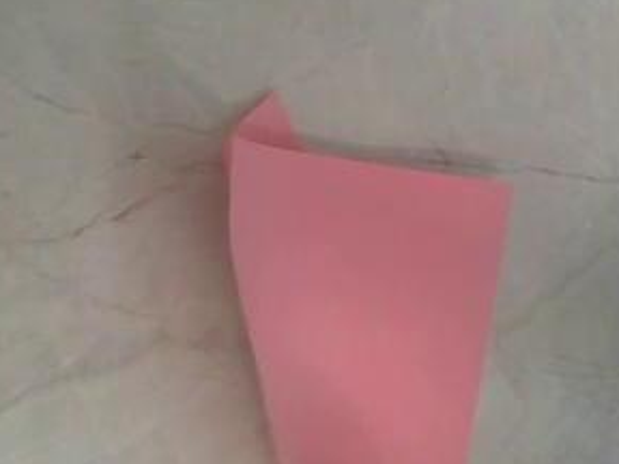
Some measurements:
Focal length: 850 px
distance the spot at pixel [538, 357] and the spot at pixel [360, 402]
Use millimetres. A rough figure will do. Number only.
Answer:
56
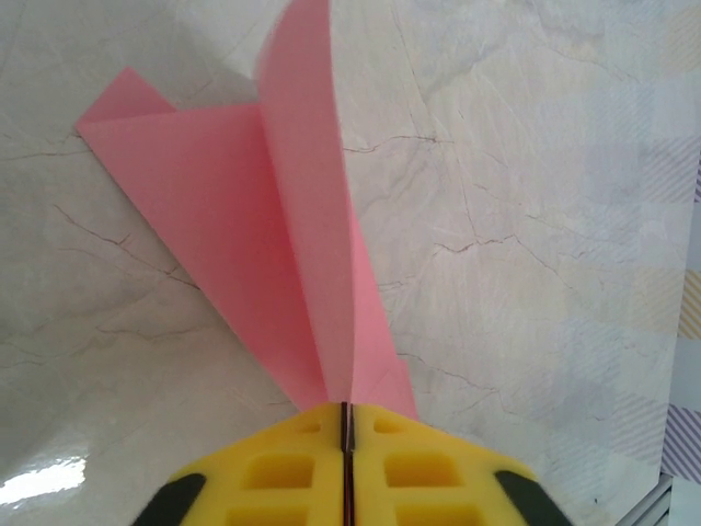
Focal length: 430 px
distance the spot at pixel [280, 457] and the spot at pixel [656, 32]
Use millimetres. A rough figure will do. Number only.
Answer:
455
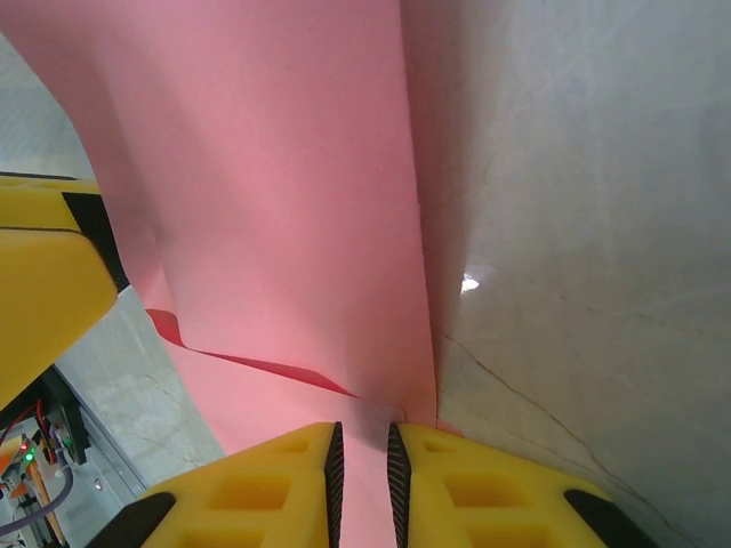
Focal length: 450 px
distance the spot at pixel [91, 227] and the spot at pixel [515, 38]
Use millimetres. A rough figure will do. Number only.
Answer:
111
